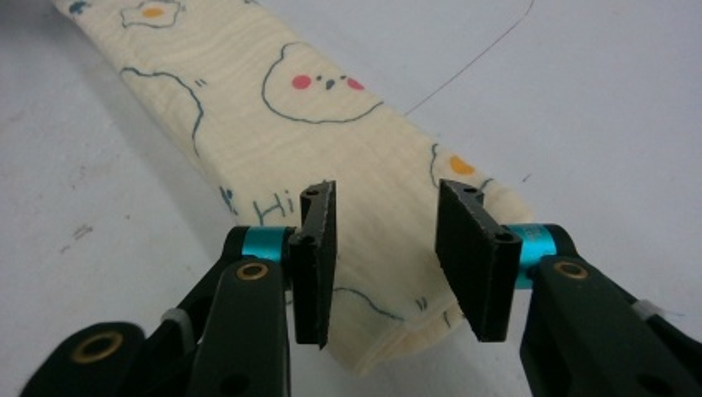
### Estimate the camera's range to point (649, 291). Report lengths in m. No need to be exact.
0.11 m

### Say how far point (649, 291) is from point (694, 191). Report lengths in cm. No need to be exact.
4 cm

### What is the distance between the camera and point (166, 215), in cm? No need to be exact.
15 cm

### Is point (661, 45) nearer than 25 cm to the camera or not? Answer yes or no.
yes

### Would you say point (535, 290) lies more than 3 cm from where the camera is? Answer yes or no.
yes

